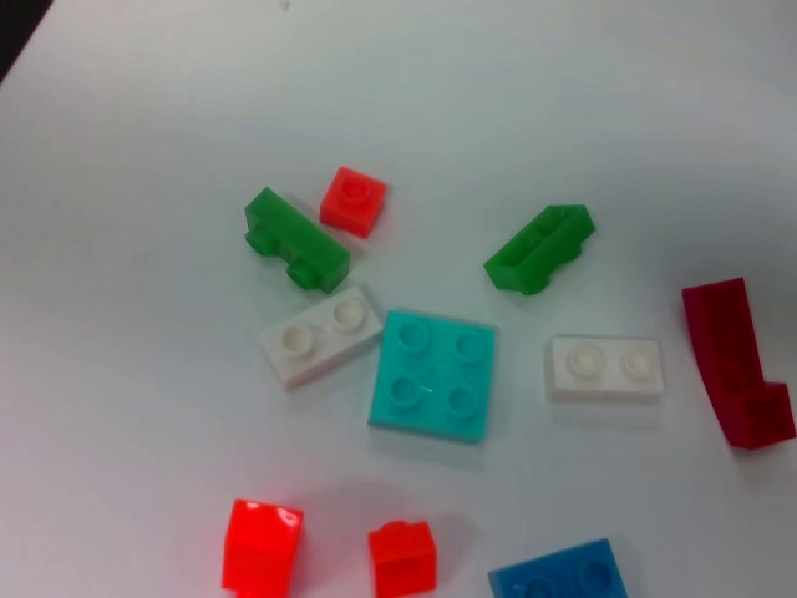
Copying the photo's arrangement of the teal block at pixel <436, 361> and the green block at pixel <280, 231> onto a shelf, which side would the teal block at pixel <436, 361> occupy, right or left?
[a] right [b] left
[a]
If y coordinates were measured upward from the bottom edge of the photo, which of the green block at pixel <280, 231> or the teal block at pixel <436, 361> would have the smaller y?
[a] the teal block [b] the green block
[a]
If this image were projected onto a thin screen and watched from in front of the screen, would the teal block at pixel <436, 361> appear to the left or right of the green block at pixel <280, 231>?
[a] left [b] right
[b]
